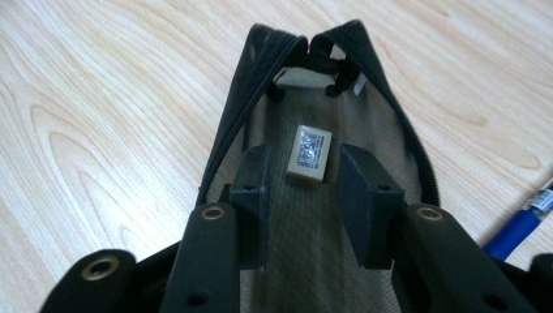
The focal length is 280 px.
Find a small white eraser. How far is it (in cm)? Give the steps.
Location: (309, 153)
Edge pixels: (304, 177), (316, 129)
Apparent size = sqrt((316 - 304)^2 + (177 - 129)^2) = 49 px
Actual size: about 3.2 cm
Depth = focal length * actual size / apparent size = 280 * 3.2 / 49 = 18.3 cm
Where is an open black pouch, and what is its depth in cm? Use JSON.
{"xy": [261, 85], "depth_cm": 12.3}
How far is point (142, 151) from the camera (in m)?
0.19
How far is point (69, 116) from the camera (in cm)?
20.2
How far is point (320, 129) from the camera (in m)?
0.18
